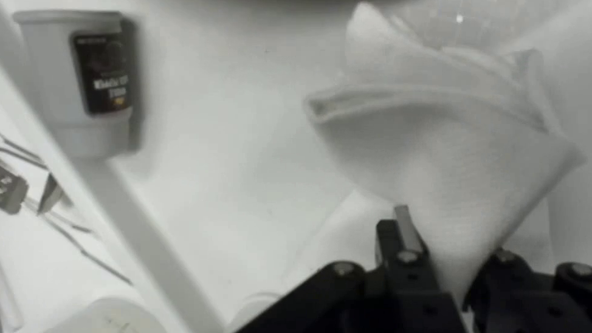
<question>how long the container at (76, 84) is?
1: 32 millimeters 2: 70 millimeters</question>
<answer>2</answer>
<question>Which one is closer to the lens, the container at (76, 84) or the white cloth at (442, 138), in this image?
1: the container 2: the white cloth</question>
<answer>2</answer>
